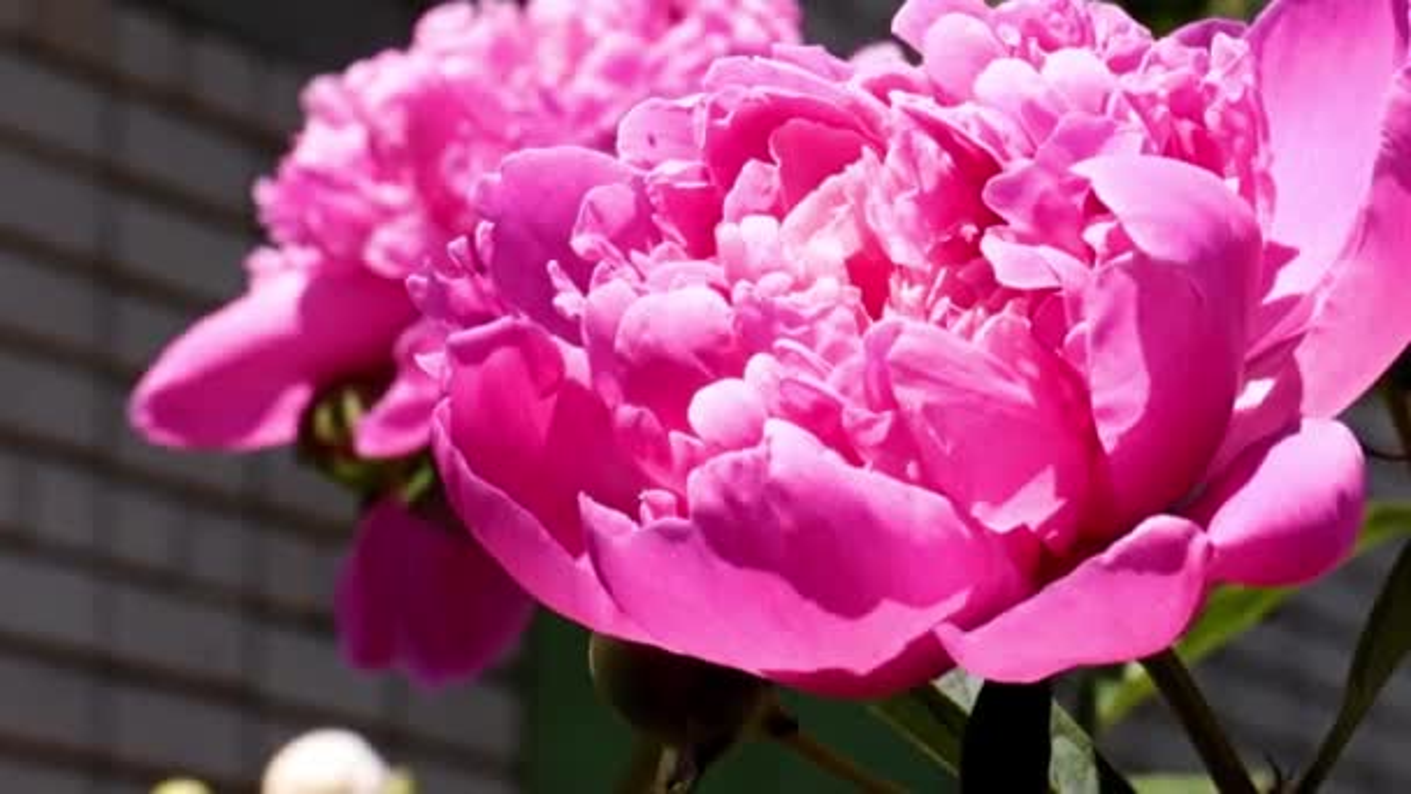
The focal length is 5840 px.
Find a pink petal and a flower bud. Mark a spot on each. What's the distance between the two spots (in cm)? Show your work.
Pink petal: at (801, 567), depth ≈ 84.3 cm
Flower bud: at (676, 695), depth ≈ 93.7 cm
Gap in the image plane ≈ 3.0 cm
Depth gap = 93.7 - 84.3 = 9.4 cm
Straight-line distance = √(gap in the image plane² + depth gap²) = √(3.0² + 9.4²) = 9.9 cm
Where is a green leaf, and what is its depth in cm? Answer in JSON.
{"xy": [927, 723], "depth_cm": 99.5}
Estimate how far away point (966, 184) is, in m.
0.895
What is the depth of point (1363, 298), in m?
0.870
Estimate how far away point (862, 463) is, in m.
0.868
